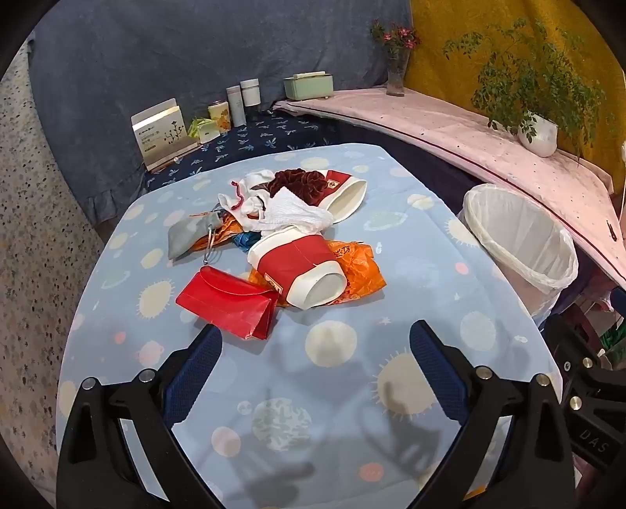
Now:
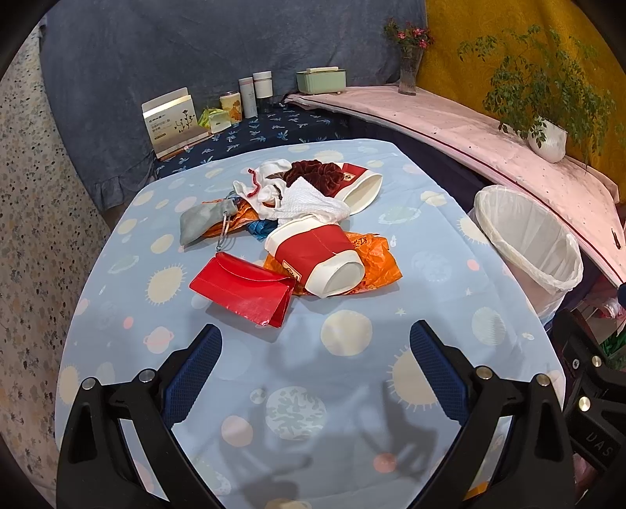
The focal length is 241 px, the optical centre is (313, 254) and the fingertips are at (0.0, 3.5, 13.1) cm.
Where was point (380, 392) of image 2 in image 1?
[364, 402]
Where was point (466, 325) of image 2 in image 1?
[455, 331]
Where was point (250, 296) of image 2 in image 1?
[233, 311]
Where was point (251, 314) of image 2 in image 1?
[234, 328]
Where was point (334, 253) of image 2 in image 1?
[314, 265]
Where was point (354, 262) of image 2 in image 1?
[334, 273]
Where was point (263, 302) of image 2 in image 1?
[245, 316]
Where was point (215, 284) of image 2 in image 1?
[200, 298]
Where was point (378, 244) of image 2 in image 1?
[361, 252]
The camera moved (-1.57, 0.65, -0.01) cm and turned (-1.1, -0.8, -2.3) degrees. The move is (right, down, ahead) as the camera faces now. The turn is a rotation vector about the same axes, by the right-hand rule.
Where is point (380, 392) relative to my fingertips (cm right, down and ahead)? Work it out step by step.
Same point in image 1: (364, 402)
Lens distortion: too large to triangulate
Depth: about 17.9 cm
Right of the camera: about 5.8 cm
Down from the camera: about 12.0 cm
From the fingertips = (right, down, depth) - fingertips = (5.8, 12.0, 17.9) - (0.0, 3.5, 13.1) = (5.8, 8.5, 4.8) cm
If I closed now, would that point be between the fingertips? no
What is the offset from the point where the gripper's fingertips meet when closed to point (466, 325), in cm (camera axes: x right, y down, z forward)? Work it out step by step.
Same point in image 1: (455, 331)
Lens distortion: too large to triangulate
Depth: about 21.1 cm
Right of the camera: about 16.3 cm
Down from the camera: about 7.6 cm
From the fingertips = (right, down, depth) - fingertips = (16.3, 7.6, 21.1) - (0.0, 3.5, 13.1) = (16.3, 4.1, 8.0) cm
If I closed now, would that point be between the fingertips? no
